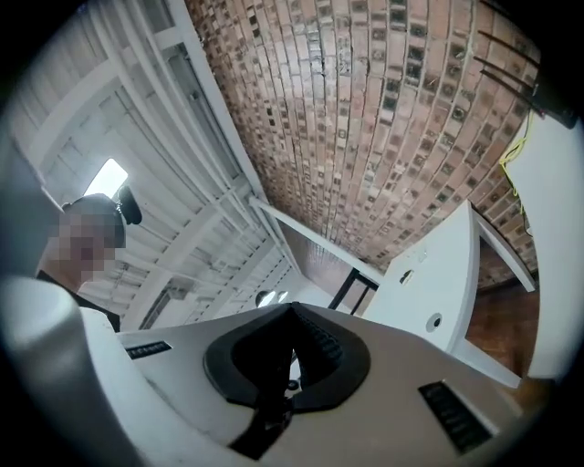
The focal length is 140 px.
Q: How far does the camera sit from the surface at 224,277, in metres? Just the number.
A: 3.35
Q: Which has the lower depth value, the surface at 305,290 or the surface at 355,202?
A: surface at 355,202
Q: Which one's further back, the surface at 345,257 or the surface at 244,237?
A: surface at 244,237
